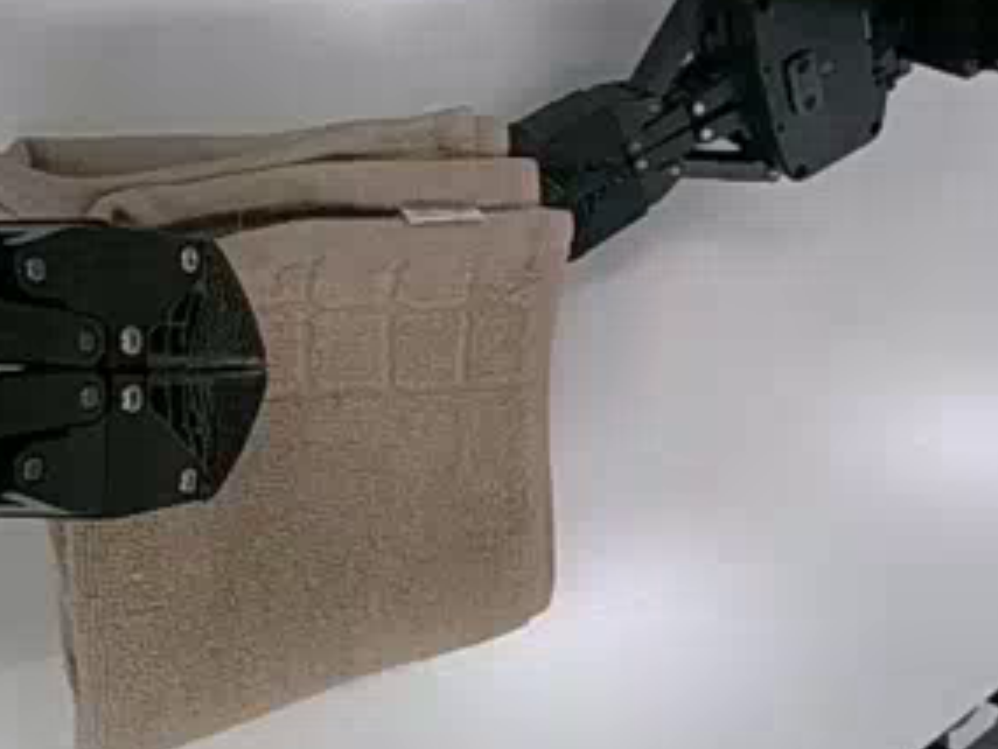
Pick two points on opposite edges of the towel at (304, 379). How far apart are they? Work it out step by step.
Physical size ≈ 19.0 cm
Edges: (260, 137), (358, 674)
Size in pixels = sqrt((358 - 260)^2 + (674 - 137)^2) = 546 px
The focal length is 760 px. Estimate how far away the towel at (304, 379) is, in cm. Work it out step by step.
Distance = focal length * physical size / size in pixels = 760 * 19.0 / 546 = 26.4 cm
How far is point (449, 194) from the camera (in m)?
0.255
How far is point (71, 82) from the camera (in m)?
0.241
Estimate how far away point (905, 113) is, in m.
0.456
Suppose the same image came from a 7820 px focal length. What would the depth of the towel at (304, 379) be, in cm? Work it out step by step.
Distance = focal length * physical size / size in pixels = 7820 * 19.0 / 546 = 272.1 cm
